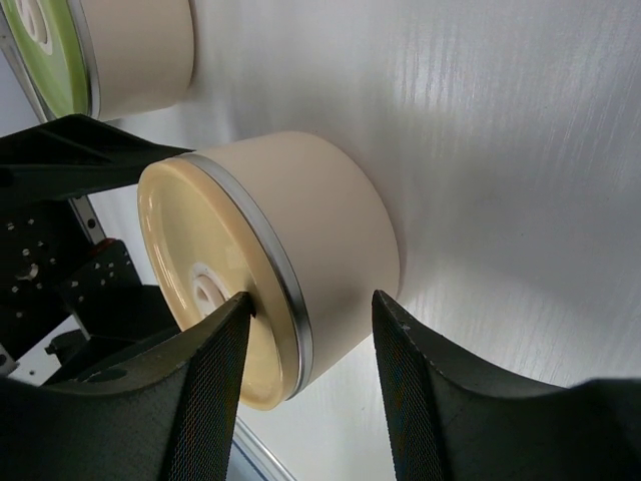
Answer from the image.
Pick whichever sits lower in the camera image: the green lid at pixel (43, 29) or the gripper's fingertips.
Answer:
the gripper's fingertips
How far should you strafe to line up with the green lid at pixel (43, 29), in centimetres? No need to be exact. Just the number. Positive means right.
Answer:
-15
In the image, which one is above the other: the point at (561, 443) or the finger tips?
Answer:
the finger tips
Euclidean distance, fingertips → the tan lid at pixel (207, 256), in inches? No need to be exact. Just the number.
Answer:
2
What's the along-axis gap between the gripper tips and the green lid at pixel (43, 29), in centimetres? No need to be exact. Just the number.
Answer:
15
